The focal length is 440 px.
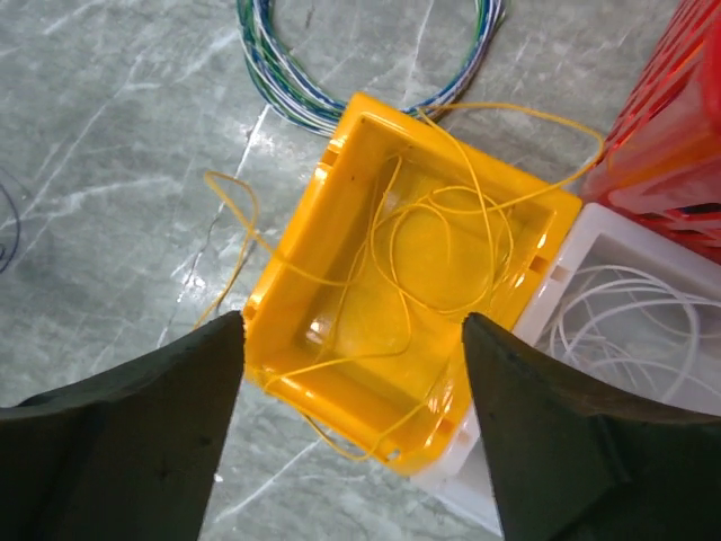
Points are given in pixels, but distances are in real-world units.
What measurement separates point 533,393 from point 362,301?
0.211 metres

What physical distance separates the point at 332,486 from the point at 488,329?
23.0cm

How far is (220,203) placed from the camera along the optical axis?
0.314m

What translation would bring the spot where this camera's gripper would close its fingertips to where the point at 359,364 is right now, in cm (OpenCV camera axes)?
(-0.1, 4.6, 14.7)

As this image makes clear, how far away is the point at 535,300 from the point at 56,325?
1.149 ft

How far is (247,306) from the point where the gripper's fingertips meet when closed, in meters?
0.098

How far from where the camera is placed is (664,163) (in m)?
0.120

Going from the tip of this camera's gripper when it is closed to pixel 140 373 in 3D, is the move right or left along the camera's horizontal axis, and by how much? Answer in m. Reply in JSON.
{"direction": "left", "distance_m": 0.042}

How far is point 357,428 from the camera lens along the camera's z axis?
255 millimetres

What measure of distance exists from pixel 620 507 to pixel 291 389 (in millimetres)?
220

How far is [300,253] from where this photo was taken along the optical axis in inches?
9.05

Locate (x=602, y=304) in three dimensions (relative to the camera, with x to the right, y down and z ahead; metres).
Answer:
(0.125, 0.020, 0.237)

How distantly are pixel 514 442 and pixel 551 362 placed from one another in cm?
2.0

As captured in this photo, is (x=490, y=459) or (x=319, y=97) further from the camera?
(x=319, y=97)

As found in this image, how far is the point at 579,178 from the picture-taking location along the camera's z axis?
270mm

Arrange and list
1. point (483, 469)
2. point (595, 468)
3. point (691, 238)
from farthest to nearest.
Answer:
point (483, 469), point (691, 238), point (595, 468)

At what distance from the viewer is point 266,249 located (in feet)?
1.000

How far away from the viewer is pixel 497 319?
209 millimetres

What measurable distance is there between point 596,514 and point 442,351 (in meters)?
0.221

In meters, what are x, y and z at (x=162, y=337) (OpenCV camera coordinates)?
(-0.152, 0.051, 0.325)

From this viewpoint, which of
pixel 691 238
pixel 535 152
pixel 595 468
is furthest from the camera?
pixel 535 152

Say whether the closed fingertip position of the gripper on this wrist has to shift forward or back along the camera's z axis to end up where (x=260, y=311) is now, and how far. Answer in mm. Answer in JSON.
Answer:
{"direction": "forward", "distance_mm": 78}

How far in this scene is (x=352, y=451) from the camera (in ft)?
0.986

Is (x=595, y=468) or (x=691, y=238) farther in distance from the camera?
(x=691, y=238)

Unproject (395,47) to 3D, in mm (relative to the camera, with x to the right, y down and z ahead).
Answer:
(18, -144, 288)

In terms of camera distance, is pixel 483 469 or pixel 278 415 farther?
pixel 278 415

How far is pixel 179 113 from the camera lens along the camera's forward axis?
318 millimetres
